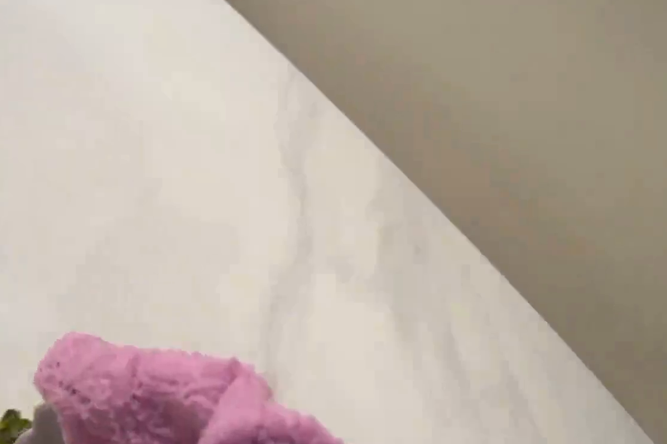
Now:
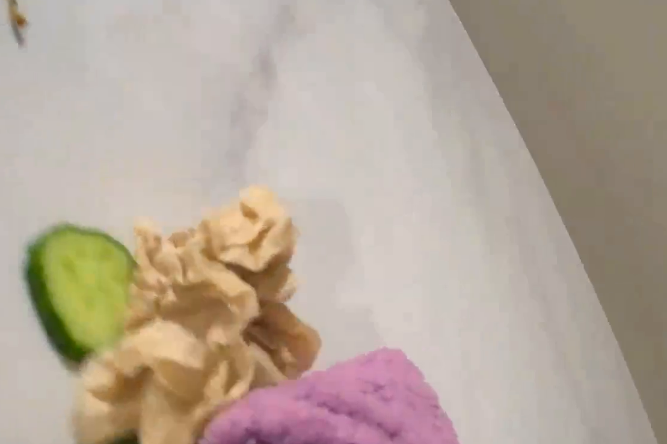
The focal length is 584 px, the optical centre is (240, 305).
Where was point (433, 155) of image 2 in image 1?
[415, 400]
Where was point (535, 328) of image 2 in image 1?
out of view
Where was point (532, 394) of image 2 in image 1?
out of view
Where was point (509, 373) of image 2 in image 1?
out of view
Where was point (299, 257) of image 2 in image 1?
out of view
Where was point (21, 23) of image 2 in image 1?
out of view
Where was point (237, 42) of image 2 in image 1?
out of view
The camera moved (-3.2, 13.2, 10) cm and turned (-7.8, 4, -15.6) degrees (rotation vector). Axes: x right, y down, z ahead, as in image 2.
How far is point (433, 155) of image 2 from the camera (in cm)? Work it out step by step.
In image 1: (415, 400)
Lens distortion: small
With the camera's turn undone = (415, 400) rotated by (7.8, -4, 15.6) degrees = (349, 356)
Shift in y = 356 - 155 = 201 px
Pixels from centre = 356 - 305 = 51 px
Depth = (focal length * move down - pixels from centre * move ahead) / shift = (584 * 13.2 - 51 * 10) / 201 = (7708.8 - 510) / 201 = 7198.8 / 201 = 35.8 cm
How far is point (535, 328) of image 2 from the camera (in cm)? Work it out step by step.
In image 1: out of view, so can't triangulate
Estimated depth ~ 38.6 cm
